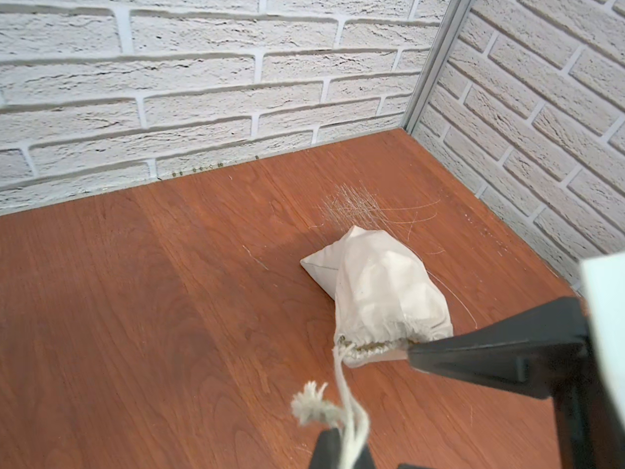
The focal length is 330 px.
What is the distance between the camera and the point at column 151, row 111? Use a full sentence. Looking through the camera, the point at column 151, row 111 is about 48.5 cm away.
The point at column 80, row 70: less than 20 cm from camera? no
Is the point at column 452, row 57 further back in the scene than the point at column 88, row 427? yes
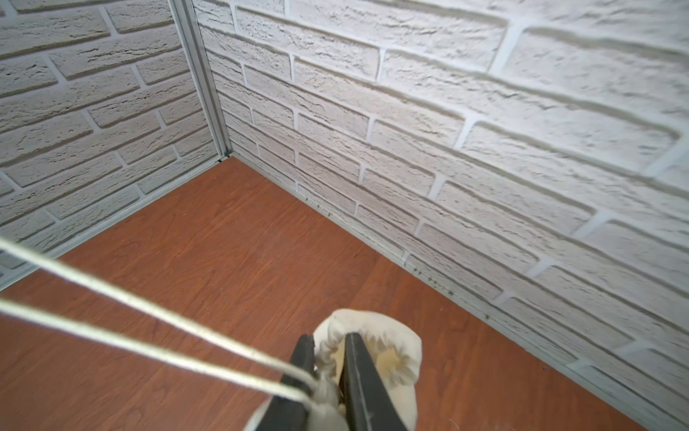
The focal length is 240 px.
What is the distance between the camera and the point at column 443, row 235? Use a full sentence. Looking through the camera, the point at column 443, row 235 is about 43.9 cm away.
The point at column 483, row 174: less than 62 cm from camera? yes
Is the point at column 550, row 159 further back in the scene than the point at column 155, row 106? no
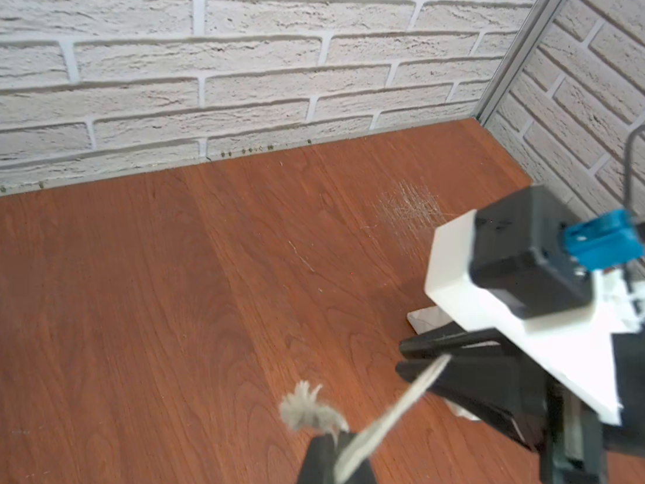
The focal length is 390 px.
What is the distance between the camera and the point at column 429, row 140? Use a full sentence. Looking through the camera, the point at column 429, row 140 is about 71.0 cm away.
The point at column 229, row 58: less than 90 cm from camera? yes
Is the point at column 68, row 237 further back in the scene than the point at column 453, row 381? yes
